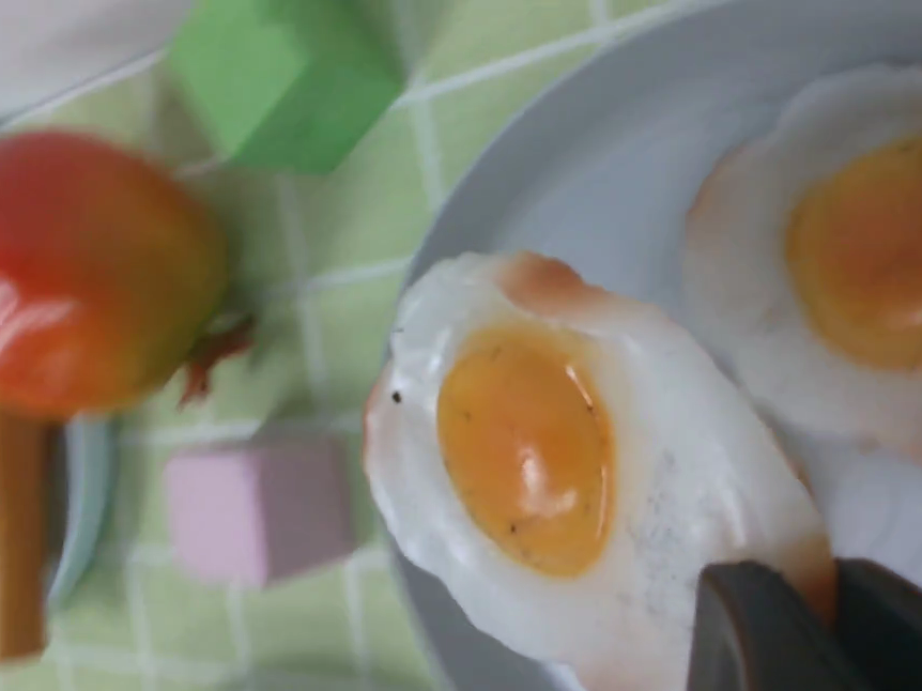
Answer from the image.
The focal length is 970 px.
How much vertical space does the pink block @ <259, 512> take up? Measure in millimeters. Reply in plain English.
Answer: In this pose, the height of the pink block @ <259, 512> is 35 mm.
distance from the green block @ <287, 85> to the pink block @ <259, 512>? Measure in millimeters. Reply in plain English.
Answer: The direct distance between the green block @ <287, 85> and the pink block @ <259, 512> works out to 102 mm.
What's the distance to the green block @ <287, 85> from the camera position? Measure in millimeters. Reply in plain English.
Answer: The z-distance from the camera to the green block @ <287, 85> is 214 mm.
